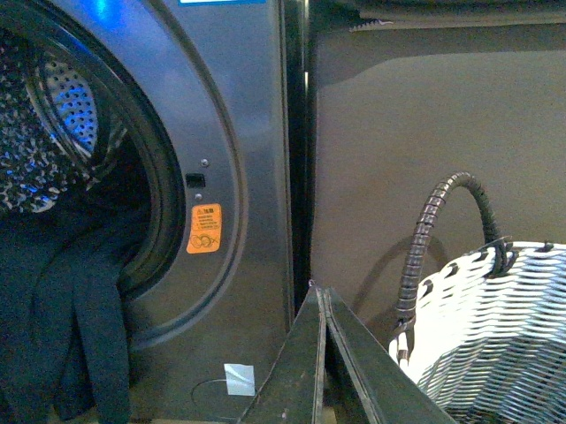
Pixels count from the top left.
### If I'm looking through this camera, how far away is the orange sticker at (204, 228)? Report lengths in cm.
37.3 cm.

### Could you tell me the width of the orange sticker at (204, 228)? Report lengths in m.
0.034 m.

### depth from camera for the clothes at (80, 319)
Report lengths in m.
0.432 m.

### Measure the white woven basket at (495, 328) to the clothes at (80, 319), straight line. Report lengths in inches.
18.7 in.

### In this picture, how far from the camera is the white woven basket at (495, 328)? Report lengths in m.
0.360 m.

